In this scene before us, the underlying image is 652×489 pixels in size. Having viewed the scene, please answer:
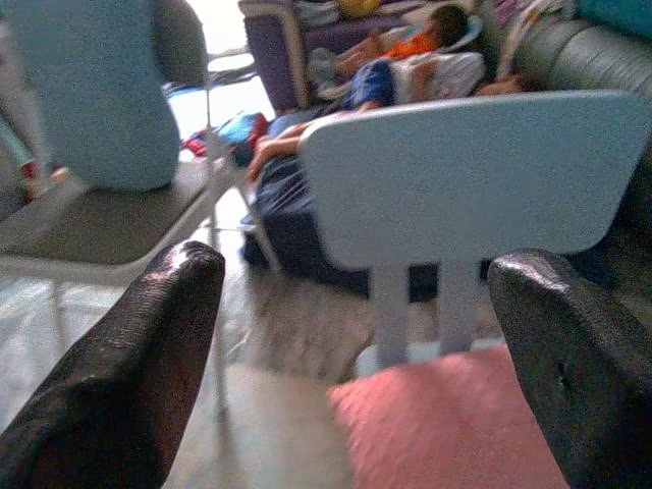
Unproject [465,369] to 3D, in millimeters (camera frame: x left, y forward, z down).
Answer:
(-159, 486, 147)

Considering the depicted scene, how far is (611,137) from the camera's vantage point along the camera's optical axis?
41.5 centimetres

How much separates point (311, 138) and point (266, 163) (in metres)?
0.680

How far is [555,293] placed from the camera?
7.5 centimetres

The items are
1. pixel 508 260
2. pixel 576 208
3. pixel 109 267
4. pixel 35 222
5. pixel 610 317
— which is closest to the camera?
pixel 610 317

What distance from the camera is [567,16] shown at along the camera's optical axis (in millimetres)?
1125

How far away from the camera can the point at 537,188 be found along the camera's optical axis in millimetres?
443

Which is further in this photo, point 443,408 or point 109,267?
point 109,267

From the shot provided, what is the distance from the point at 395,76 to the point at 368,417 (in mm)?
926

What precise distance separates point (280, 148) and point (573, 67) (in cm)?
76.6

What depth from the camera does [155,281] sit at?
0.248 ft

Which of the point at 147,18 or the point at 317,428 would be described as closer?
the point at 147,18

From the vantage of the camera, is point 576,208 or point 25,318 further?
point 25,318

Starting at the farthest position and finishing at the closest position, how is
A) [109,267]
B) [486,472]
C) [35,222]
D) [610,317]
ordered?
[35,222]
[109,267]
[486,472]
[610,317]

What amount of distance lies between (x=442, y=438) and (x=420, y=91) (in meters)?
0.913

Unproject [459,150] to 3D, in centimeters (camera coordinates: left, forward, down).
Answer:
(-13.3, 42.2, -9.5)

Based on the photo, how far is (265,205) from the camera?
97.3cm

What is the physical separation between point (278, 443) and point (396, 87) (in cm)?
90.6

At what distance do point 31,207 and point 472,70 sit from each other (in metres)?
1.057

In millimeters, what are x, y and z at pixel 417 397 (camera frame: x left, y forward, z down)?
(-97, 456, 169)

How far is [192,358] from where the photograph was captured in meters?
0.082

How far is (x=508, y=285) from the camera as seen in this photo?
0.310ft

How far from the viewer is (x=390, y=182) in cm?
43.9
